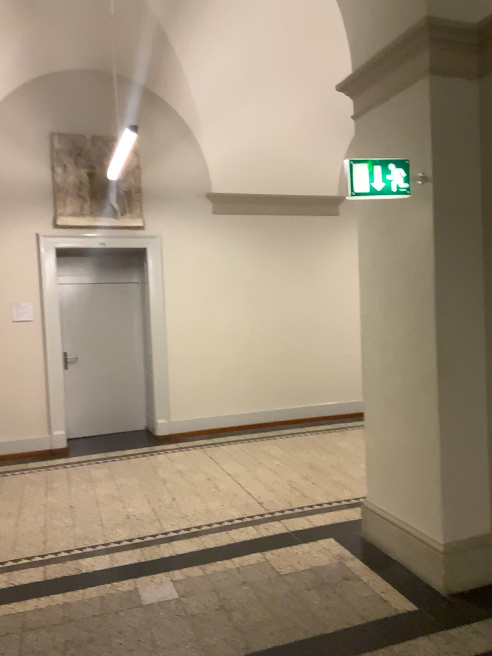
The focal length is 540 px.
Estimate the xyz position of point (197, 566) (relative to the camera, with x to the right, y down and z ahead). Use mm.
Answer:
(-292, 1503, 3324)

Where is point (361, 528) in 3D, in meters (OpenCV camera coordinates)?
(0.82, 1.45, 3.81)

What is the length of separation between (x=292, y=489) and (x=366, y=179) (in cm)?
273

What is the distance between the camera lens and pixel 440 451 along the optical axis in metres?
2.94

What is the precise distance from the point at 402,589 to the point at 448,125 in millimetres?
2533

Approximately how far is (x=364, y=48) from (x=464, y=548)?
3.01m

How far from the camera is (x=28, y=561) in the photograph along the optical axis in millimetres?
3439

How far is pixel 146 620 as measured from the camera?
2725mm

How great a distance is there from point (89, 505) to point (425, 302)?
9.88ft

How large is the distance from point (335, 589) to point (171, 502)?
173 centimetres

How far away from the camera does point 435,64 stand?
9.50 ft

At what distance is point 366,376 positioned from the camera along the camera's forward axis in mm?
3625

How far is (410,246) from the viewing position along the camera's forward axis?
3109mm

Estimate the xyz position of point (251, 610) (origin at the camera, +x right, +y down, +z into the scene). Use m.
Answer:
(0.03, 1.49, 2.80)

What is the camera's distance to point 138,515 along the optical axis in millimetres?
4098

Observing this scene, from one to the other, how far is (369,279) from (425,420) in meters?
0.99

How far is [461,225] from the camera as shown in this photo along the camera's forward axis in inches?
116

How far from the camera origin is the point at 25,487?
15.5 feet
